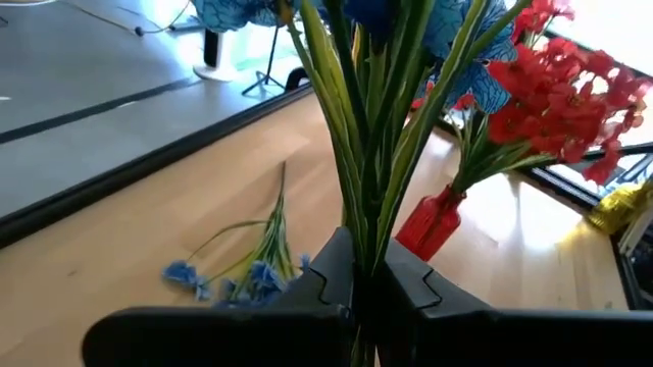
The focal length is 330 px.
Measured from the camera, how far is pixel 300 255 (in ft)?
1.394

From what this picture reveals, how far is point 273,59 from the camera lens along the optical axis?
2.900 metres

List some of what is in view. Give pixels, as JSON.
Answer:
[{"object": "blue blooms", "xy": [486, 86]}]

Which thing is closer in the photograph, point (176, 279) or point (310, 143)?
point (176, 279)

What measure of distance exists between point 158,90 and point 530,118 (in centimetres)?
218.5

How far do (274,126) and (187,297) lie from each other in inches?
13.85

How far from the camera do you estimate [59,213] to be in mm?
354

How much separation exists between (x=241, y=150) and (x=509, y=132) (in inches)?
15.32

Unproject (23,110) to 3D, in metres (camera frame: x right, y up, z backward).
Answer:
(-1.435, 0.358, -1.534)

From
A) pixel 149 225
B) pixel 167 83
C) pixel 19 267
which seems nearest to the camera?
pixel 19 267

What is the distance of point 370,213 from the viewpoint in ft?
0.295

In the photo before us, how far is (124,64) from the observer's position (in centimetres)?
208.3

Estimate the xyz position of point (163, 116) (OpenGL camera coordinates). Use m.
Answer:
(-0.940, 0.398, -1.861)

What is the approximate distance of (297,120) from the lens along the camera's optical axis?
646mm

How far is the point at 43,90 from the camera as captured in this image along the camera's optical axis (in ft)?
5.482

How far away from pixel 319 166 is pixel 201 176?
19.3cm

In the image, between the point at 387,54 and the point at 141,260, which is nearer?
the point at 387,54

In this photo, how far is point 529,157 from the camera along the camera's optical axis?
10.90 inches
